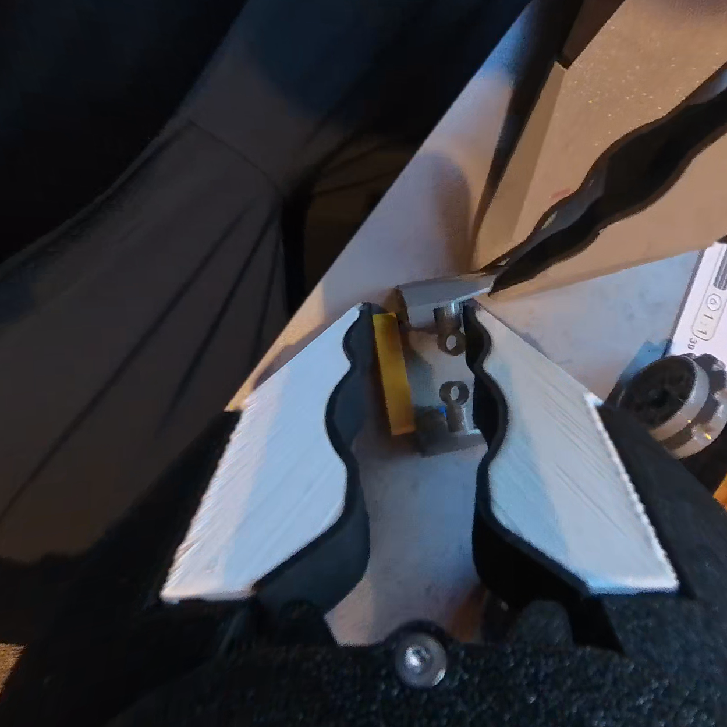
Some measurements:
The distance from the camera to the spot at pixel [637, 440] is 81 millimetres.
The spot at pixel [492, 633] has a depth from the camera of 142 millimetres.
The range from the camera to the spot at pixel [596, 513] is 69 millimetres.
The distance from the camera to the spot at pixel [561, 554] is 64 millimetres.
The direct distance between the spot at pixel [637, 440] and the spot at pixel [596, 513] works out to 21 millimetres.
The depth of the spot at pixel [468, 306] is 138 millimetres.
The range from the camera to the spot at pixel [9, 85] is 167 millimetres.
